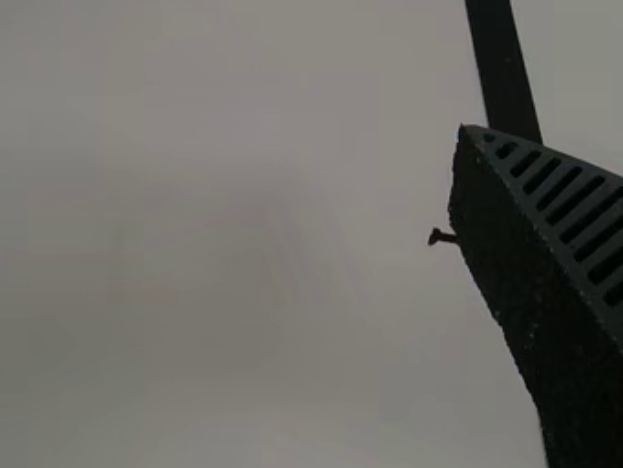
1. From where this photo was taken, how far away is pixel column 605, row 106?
Roughly 14.2 inches
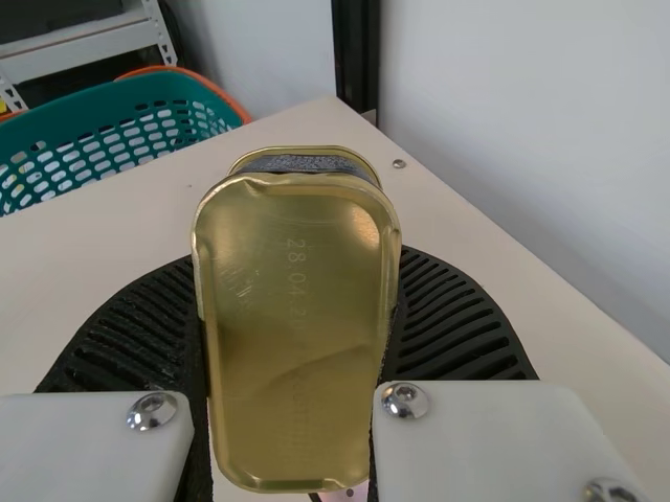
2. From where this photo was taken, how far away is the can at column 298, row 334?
Roughly 3.7 inches
